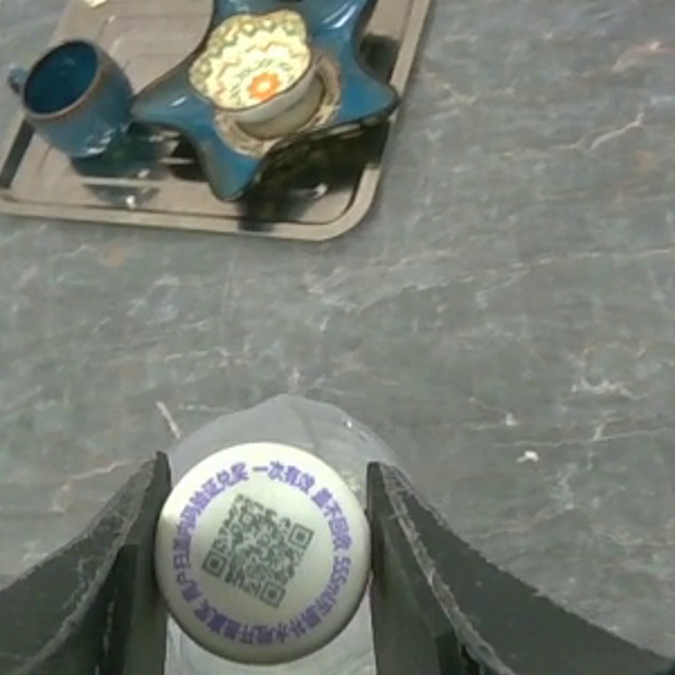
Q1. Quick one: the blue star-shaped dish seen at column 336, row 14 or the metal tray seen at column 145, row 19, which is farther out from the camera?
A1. metal tray

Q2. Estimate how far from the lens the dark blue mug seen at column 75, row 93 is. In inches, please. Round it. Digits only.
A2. 29

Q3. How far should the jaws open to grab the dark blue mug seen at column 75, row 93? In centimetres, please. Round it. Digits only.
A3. 8

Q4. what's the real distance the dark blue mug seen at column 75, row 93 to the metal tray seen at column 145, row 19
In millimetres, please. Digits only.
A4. 112

